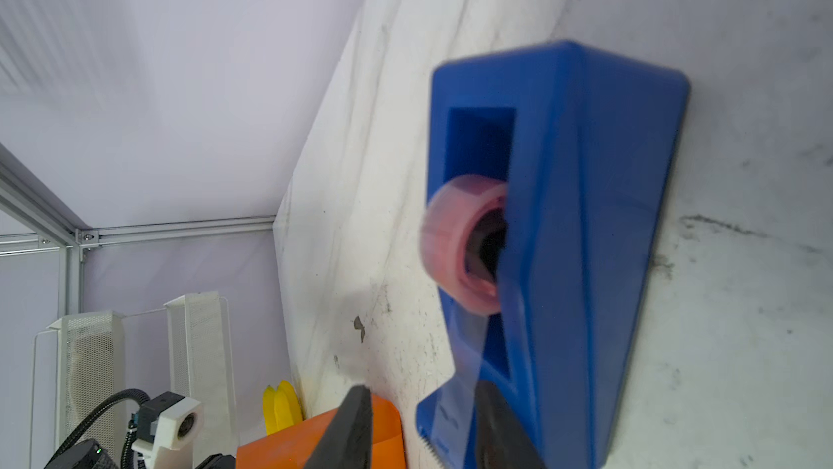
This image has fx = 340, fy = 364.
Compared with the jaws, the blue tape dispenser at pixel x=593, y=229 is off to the right.
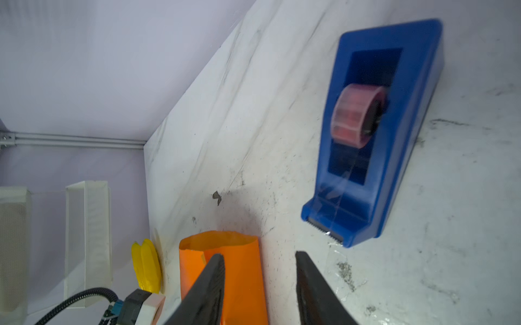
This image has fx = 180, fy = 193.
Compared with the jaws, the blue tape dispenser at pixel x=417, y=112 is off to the right.
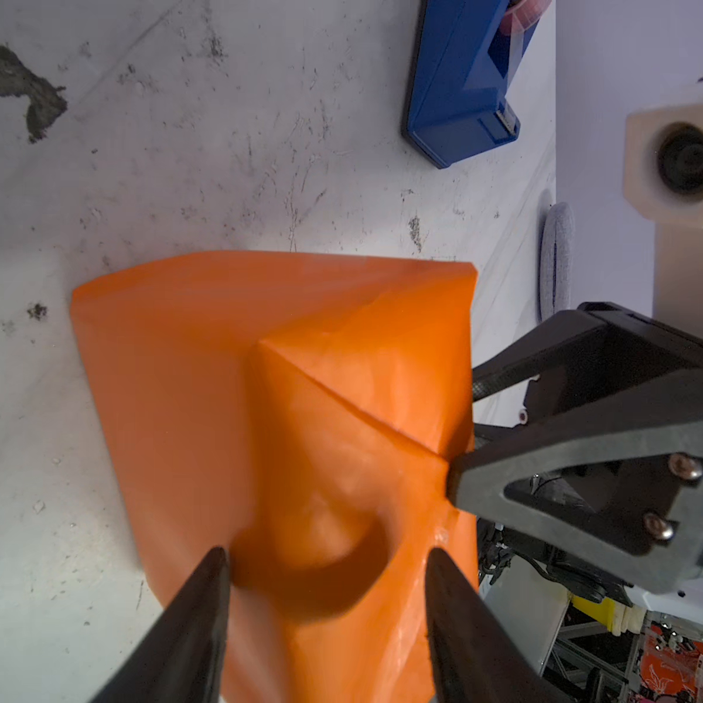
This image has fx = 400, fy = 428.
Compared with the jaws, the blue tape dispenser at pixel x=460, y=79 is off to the right.
